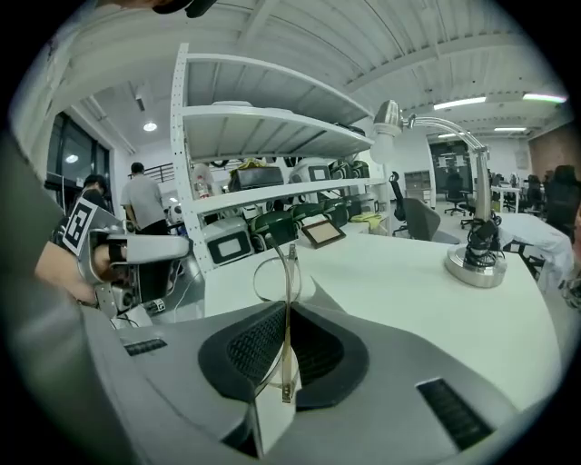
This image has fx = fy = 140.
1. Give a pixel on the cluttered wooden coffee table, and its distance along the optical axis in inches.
not found
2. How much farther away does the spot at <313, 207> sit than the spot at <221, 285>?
25.8 inches
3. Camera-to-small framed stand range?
21.5 inches
